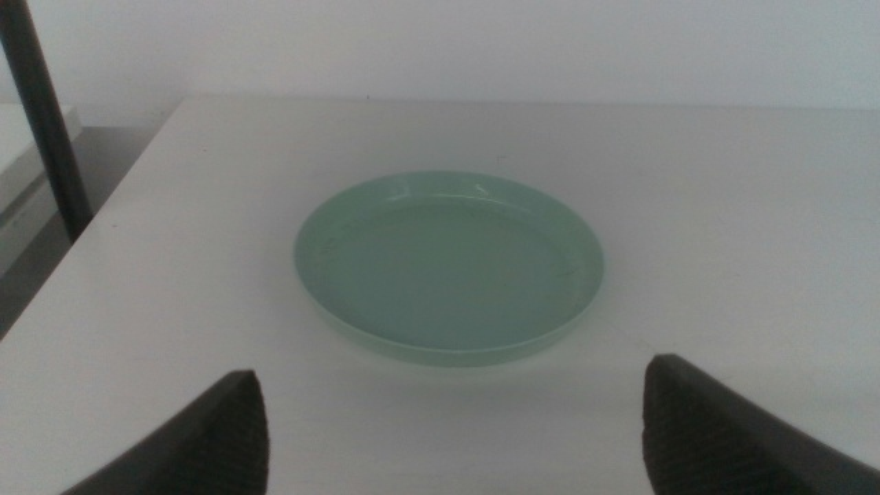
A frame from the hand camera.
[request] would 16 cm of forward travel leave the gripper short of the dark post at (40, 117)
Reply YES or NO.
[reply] YES.
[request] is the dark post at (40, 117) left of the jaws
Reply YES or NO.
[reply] YES.
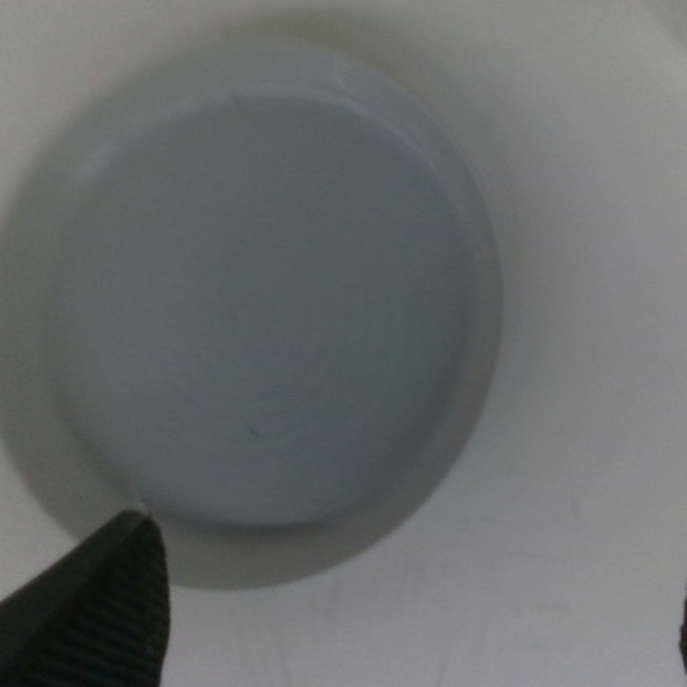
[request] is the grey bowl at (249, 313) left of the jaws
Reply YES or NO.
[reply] YES.
